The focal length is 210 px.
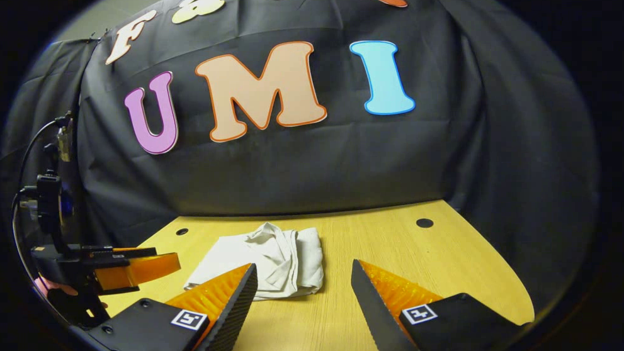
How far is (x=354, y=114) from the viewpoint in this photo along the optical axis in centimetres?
54.6

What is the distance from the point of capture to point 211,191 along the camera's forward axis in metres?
0.625

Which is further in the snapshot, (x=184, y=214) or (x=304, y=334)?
(x=184, y=214)

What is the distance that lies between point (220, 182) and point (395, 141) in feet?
1.863

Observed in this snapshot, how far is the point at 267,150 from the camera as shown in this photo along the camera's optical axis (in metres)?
0.575

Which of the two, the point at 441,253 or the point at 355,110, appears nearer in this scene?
the point at 441,253

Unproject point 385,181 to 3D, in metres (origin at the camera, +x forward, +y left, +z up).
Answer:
(0.610, -0.231, -0.020)

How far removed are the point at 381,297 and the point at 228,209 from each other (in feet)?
2.180

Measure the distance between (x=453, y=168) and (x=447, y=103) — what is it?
0.258 meters

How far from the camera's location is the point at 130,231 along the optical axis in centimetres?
55.5

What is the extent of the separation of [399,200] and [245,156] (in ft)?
1.724

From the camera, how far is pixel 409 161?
584mm

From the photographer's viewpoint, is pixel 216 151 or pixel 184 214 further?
pixel 184 214

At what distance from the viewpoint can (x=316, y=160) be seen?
58.8cm

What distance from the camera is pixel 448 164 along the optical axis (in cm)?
59.2

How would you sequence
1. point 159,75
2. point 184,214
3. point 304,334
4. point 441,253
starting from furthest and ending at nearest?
point 184,214, point 159,75, point 441,253, point 304,334

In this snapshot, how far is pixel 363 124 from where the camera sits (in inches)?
21.85

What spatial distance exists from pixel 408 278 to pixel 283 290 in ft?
0.859

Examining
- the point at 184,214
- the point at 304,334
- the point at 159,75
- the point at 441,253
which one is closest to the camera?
the point at 304,334

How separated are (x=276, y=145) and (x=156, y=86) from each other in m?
0.481

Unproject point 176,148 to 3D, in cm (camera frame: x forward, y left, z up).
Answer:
(54.7, 43.6, 10.4)

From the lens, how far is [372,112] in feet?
1.787

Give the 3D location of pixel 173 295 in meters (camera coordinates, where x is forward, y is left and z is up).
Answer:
(0.298, 0.310, -0.308)
